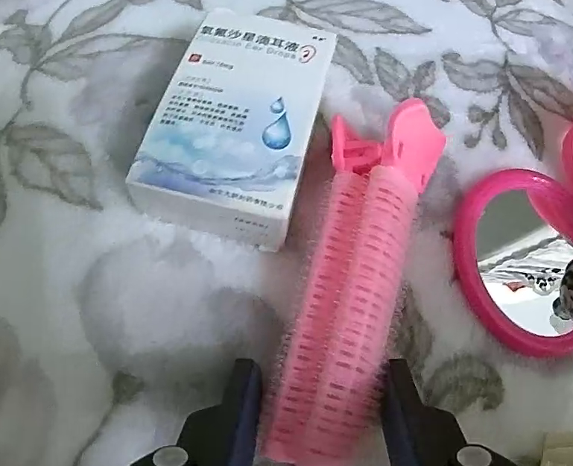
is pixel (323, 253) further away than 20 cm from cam no
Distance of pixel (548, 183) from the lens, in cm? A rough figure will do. around 16 cm
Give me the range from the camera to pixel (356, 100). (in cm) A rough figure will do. around 17 cm
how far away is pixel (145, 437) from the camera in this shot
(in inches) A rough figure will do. around 5 in
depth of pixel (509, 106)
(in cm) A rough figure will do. around 18 cm
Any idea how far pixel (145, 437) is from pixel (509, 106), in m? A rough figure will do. around 0.19 m
